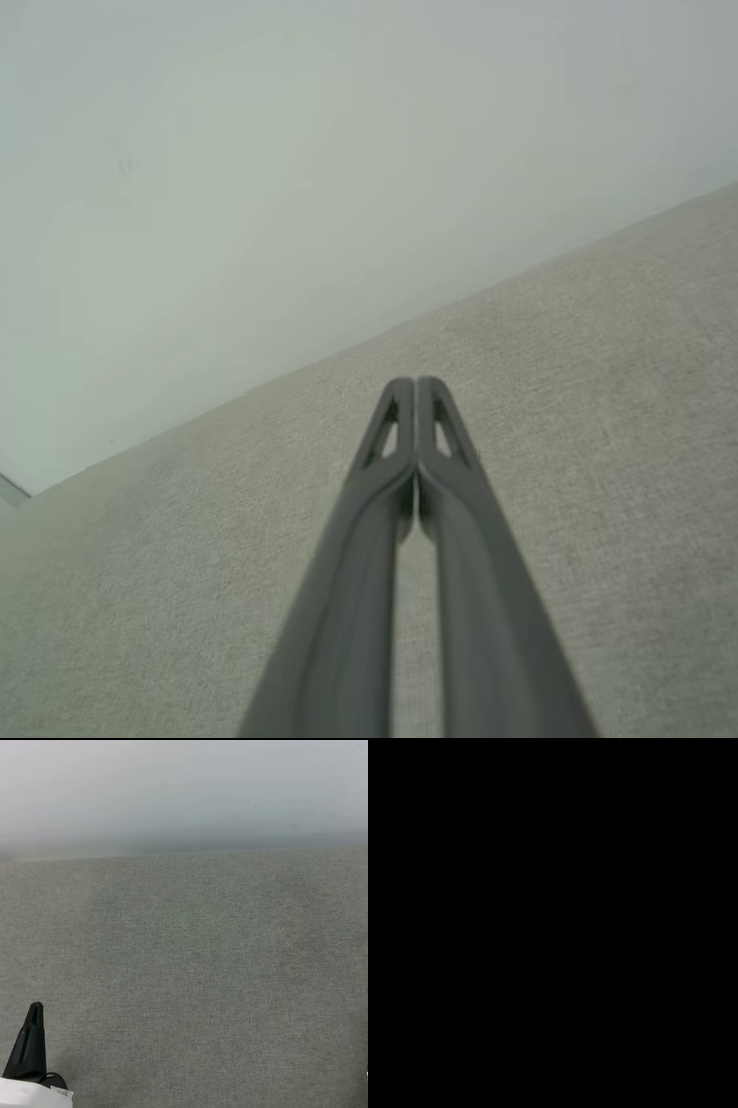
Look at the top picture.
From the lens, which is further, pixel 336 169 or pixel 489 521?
pixel 336 169

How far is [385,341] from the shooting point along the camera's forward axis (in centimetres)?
46.5

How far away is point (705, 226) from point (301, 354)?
53.5 cm

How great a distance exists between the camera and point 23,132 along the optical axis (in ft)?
2.036

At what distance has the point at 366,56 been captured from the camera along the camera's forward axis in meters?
0.518

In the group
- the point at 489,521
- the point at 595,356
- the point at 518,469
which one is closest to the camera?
the point at 489,521

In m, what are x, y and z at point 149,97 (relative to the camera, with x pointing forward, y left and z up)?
(0.576, 0.246, 0.306)

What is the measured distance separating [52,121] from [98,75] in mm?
87

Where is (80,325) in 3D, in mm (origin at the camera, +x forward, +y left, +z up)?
(773, 425, 65)

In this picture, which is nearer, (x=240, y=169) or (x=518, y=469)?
(x=518, y=469)

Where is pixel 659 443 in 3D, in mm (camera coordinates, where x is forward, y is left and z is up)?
(211, -128, -33)

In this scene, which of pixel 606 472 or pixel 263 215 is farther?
pixel 263 215

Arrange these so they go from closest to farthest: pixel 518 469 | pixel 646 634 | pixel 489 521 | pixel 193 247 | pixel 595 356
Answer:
1. pixel 489 521
2. pixel 646 634
3. pixel 518 469
4. pixel 595 356
5. pixel 193 247

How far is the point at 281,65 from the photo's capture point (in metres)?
0.536

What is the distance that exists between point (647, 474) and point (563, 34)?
475mm

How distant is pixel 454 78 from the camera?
51.5 centimetres

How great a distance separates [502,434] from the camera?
267 mm

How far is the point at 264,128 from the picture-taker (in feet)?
1.884

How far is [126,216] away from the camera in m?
0.661

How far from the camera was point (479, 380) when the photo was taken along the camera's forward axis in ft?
1.046

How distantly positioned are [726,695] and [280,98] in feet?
1.993

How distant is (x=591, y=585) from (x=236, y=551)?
21.1 cm

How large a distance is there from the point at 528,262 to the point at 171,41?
467 millimetres
